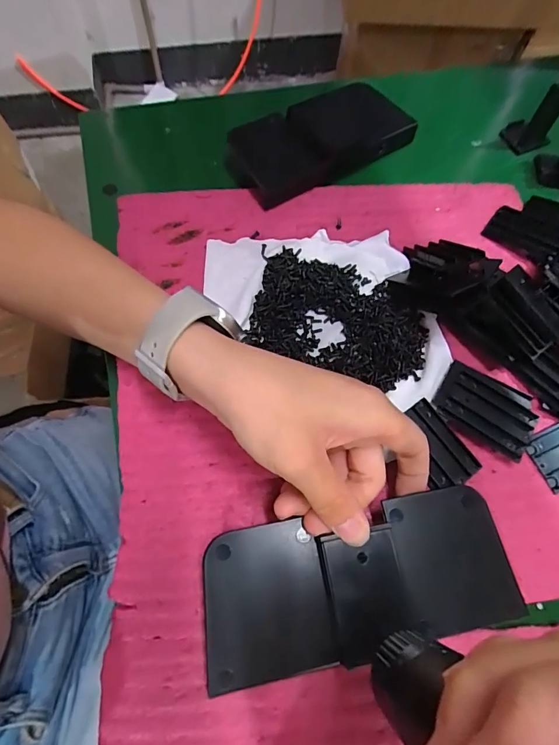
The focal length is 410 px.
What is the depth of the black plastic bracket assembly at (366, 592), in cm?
21.1
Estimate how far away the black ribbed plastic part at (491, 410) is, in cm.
26.2
